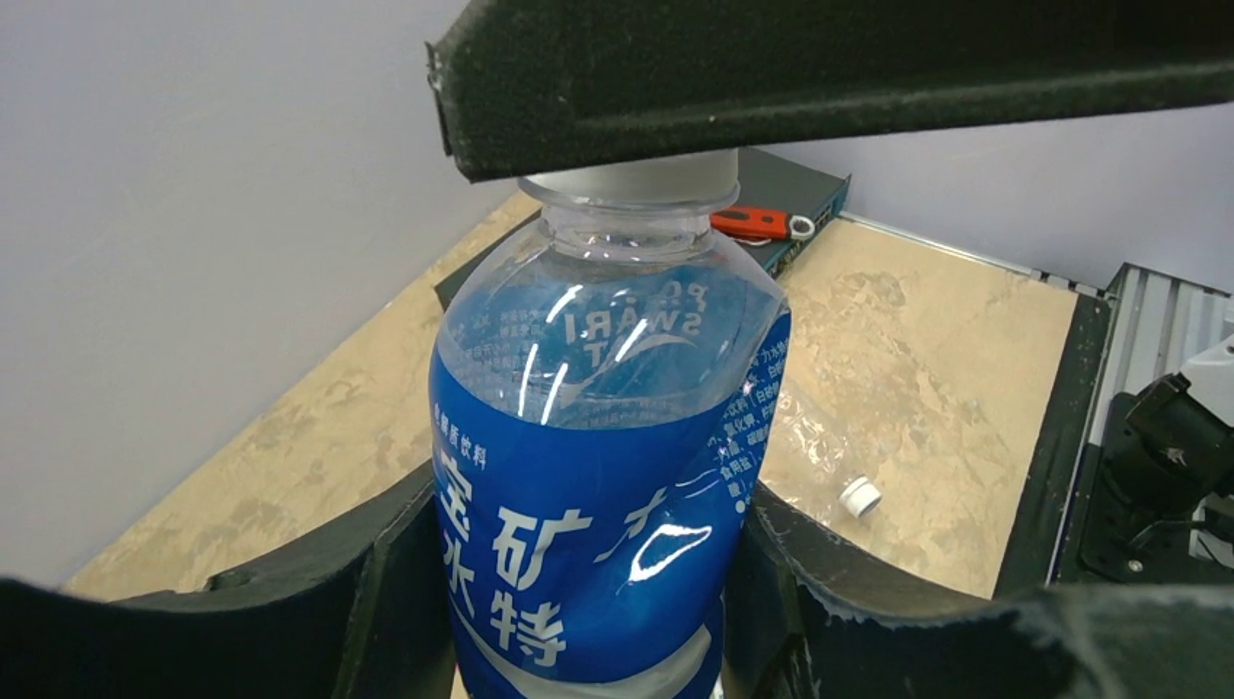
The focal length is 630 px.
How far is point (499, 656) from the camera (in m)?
0.096
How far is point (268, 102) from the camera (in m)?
0.574
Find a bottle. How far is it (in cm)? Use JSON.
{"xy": [606, 372], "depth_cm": 8.3}
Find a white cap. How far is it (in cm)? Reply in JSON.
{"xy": [683, 178], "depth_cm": 8.4}
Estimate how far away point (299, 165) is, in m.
0.621
